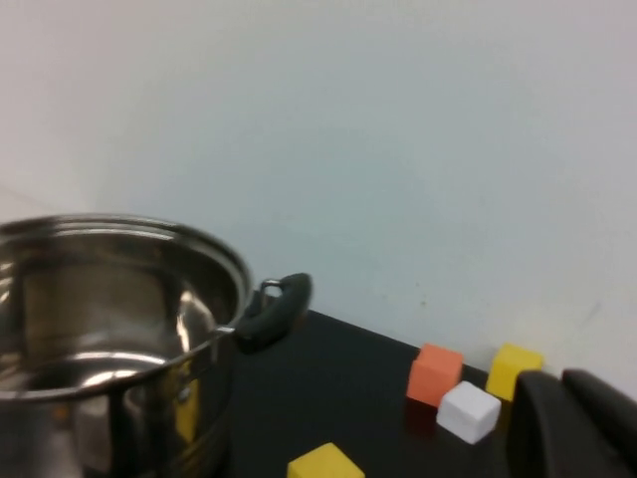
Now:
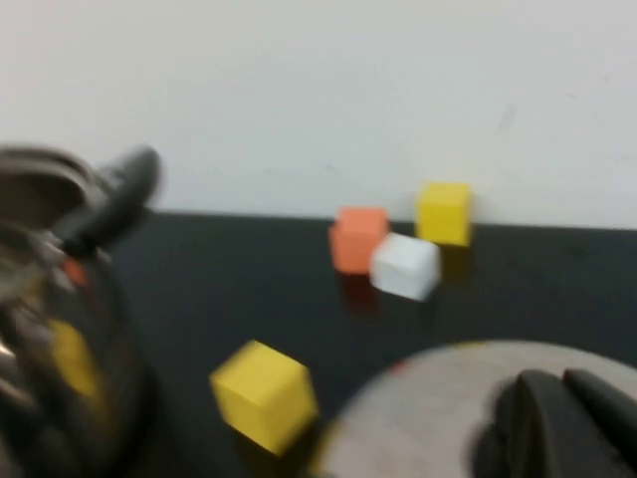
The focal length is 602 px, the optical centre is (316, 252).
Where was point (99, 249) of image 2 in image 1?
[259, 351]
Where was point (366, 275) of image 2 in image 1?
[434, 410]
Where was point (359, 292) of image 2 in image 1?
[422, 422]
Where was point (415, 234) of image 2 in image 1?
[486, 387]
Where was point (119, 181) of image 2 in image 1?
[283, 298]
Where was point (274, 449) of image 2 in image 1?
out of view
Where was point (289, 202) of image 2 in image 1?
[378, 319]
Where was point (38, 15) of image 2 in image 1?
[222, 114]
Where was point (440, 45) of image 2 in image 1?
[548, 235]
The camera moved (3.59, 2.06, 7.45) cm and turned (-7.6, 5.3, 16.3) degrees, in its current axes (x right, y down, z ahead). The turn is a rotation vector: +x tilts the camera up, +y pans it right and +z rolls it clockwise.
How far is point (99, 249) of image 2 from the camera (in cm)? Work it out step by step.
Same point in image 1: (259, 351)
Lens distortion: small
Corrected for the turn = (259, 351) rotated by (7.6, -5.3, -16.3) degrees = (223, 292)
Disparity in x = 223 - 99 = 124 px
Pixels from centre = 223 - 316 = -93 px
Depth = (focal length × move right - pixels from centre × move ahead) / disparity = (602 × 3.59 - (-93) × 7.45) / 124 = (2161.18 - (-692.85)) / 124 = 2854.03 / 124 = 23.0 cm
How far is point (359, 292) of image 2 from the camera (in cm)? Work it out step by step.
Same point in image 1: (422, 422)
Lens distortion: small
Corrected for the turn = (422, 422) rotated by (7.6, -5.3, -16.3) degrees = (395, 310)
Disparity in x = 395 - 359 = 36 px
Pixels from centre = 395 - 316 = 79 px
Depth = (focal length × move right - pixels from centre × move ahead) / disparity = (602 × 3.59 - 79 × 7.45) / 36 = (2161.18 - 588.55) / 36 = 1572.63 / 36 = 43.7 cm
